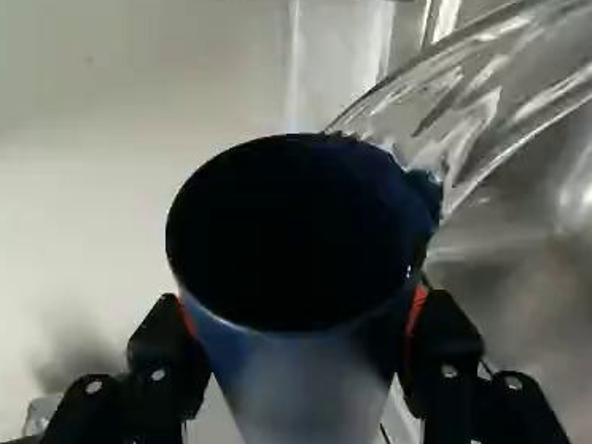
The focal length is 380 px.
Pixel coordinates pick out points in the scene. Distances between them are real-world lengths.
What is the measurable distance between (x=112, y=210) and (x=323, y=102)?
0.993 feet

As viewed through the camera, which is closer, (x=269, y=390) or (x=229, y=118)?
(x=269, y=390)

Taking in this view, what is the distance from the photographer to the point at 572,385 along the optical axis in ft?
1.01

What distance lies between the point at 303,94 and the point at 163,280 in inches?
14.07

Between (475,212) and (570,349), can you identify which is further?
(475,212)

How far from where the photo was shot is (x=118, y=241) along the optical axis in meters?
0.53

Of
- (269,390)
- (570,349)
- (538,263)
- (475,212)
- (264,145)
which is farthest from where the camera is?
(475,212)

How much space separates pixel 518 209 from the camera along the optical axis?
0.43m

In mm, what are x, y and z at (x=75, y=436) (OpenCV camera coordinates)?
(-60, 59, 106)

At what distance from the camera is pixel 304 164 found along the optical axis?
132 millimetres

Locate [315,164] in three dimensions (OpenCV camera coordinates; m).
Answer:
(0.007, -0.020, 0.131)

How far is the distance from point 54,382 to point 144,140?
0.49 metres

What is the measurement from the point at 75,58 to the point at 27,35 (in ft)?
0.14

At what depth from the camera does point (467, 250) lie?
41.3 centimetres

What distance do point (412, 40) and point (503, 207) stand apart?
21.9 cm

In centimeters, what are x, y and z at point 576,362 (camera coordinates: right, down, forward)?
(23.6, 11.8, 31.8)

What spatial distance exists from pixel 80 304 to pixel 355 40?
53.1cm

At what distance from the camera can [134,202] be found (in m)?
0.50

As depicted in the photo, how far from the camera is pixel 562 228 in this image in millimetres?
414

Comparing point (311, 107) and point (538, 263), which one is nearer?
point (538, 263)

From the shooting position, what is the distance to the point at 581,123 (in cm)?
37.6

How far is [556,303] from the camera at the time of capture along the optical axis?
357 millimetres

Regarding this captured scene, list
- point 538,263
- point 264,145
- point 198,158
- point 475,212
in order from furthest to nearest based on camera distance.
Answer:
point 198,158, point 475,212, point 538,263, point 264,145
